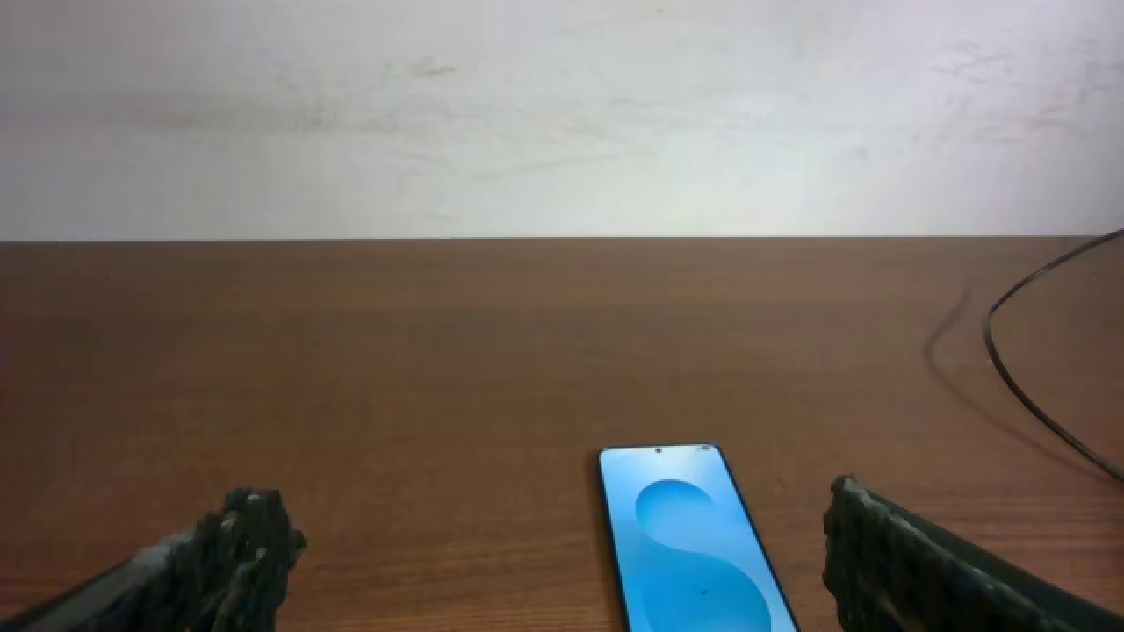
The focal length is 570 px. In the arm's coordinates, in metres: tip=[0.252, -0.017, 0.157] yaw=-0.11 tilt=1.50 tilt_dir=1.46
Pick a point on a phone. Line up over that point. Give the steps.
Phone: at (689, 536)
Where the gripper would land: below the image
Offset right in the image ~ 0.073 m
Offset up in the image ~ 0.132 m
Image right, in the arm's axes = (cos(yaw), sin(yaw)) = (cos(-0.11), sin(-0.11)) = (0.994, -0.110)
Image up, in the arm's axes = (-sin(yaw), cos(yaw)) = (0.110, 0.994)
Move = offset right * image right + offset up * image up = 0.073 * (0.994, -0.110) + 0.132 * (0.110, 0.994) = (0.087, 0.123) m
Target = tip + move = (0.252, -0.017) + (0.087, 0.123) = (0.339, 0.106) m
Distance to move = sqrt(0.087**2 + 0.123**2) = 0.151 m
Lined up before the move (within 0.02 m)? 0.151 >= 0.02, so no
